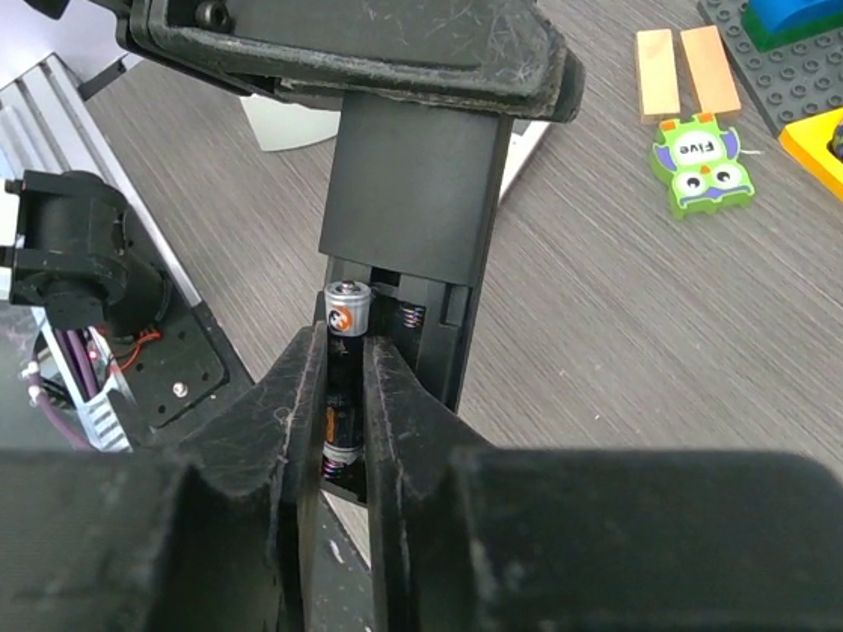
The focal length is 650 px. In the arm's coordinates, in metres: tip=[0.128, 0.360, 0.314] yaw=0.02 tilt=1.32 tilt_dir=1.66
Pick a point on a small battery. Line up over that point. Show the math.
Small battery: pixel (346, 293)
Going straight down, the gripper lands at: (343, 345)
Offset right in the image ≈ 0.005 m
Offset up in the image ≈ 0.007 m
Image right, in the arm's axes = (cos(yaw), sin(yaw)) = (cos(0.02), sin(0.02)) = (1.000, 0.020)
Image up, in the arm's axes = (-sin(yaw), cos(yaw)) = (-0.020, 1.000)
Move = offset right × image right + offset up × image up = 0.005 × (1.000, 0.020) + 0.007 × (-0.020, 1.000) = (0.005, 0.007) m
Target = tip + move = (0.128, 0.360) + (0.005, 0.007) = (0.133, 0.367) m
Distance to move = √(0.005² + 0.007²) = 0.009 m
Lined up before the move (within 0.02 m)? 0.009 < 0.02, so yes
